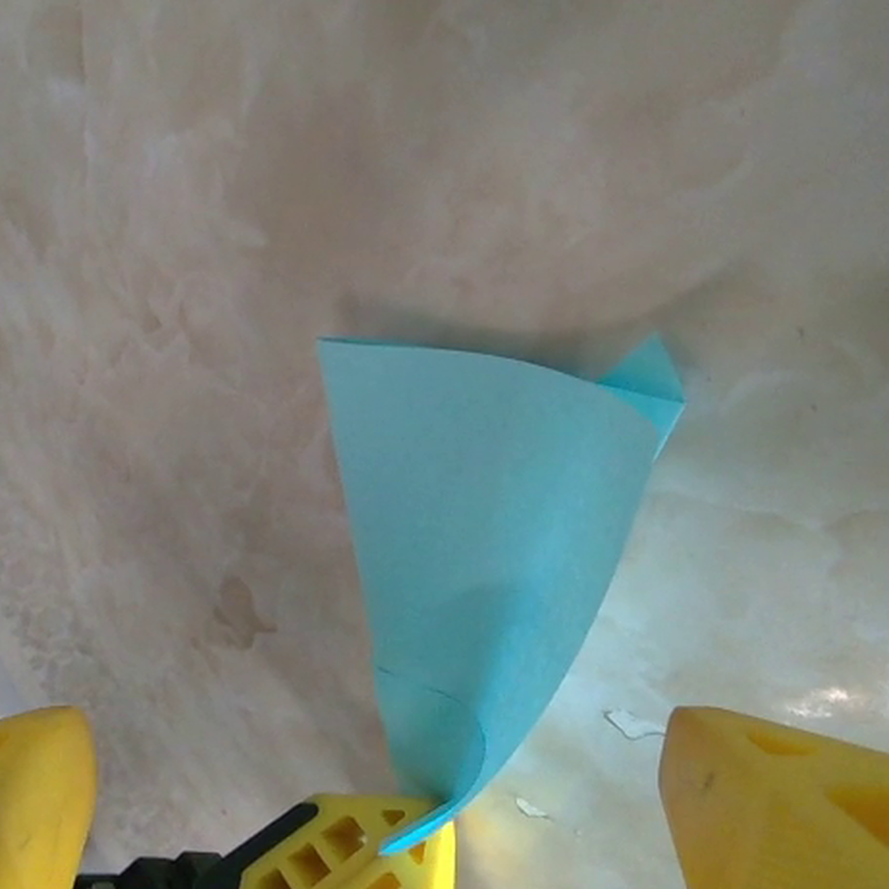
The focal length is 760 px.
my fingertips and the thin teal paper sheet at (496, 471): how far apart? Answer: 79mm
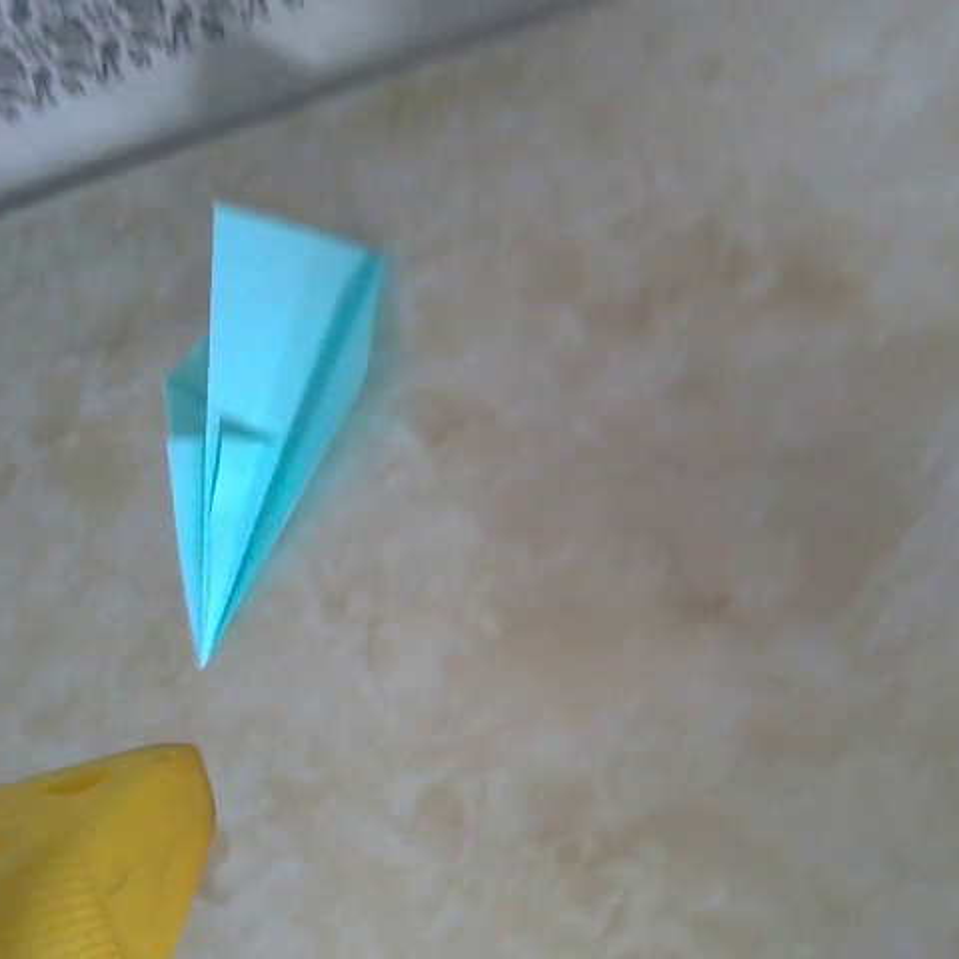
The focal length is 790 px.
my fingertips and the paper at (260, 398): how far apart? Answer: 302mm
